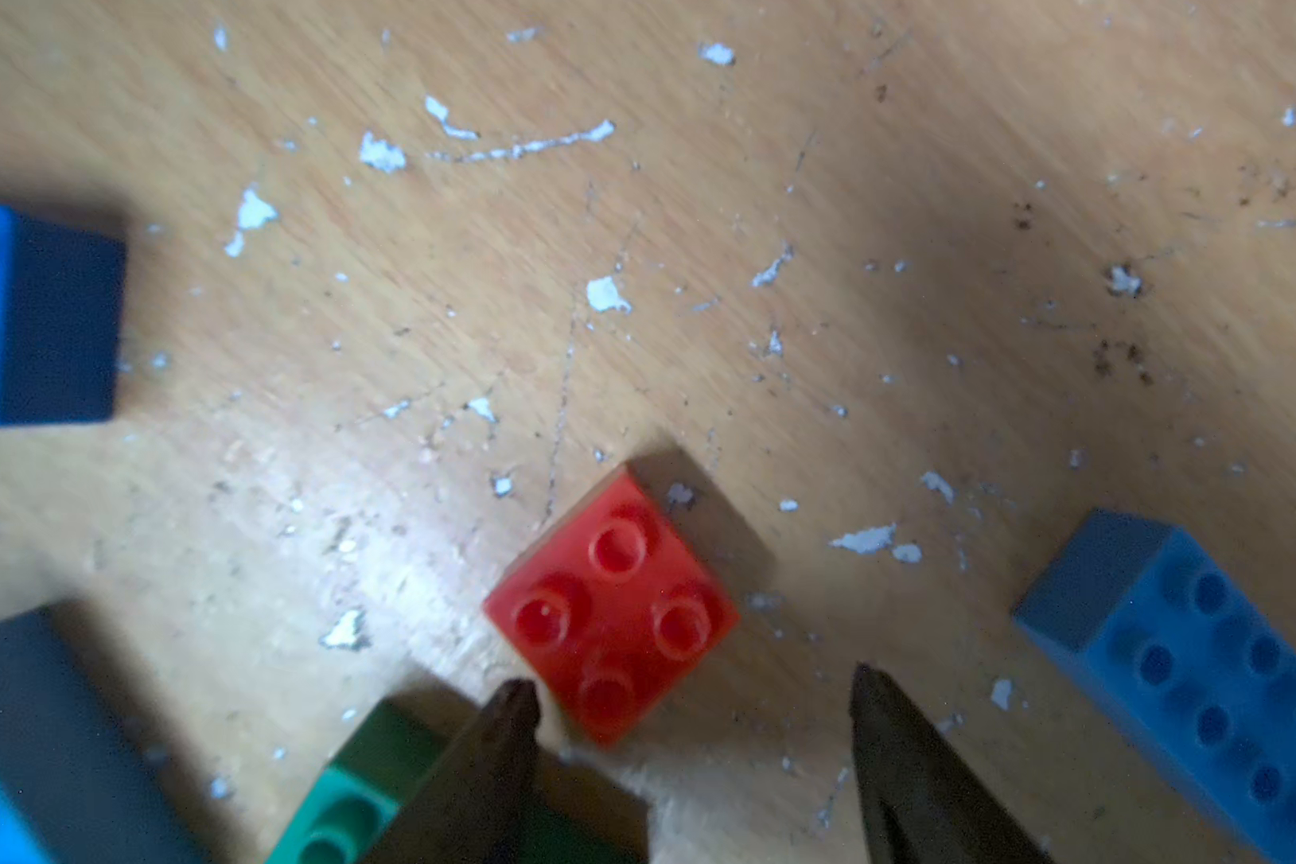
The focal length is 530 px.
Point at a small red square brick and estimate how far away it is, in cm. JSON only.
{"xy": [610, 604], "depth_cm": 9.1}
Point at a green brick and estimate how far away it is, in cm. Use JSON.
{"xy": [347, 805], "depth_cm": 8.6}
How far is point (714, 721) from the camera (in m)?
0.111
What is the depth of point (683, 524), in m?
0.110
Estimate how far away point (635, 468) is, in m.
0.109
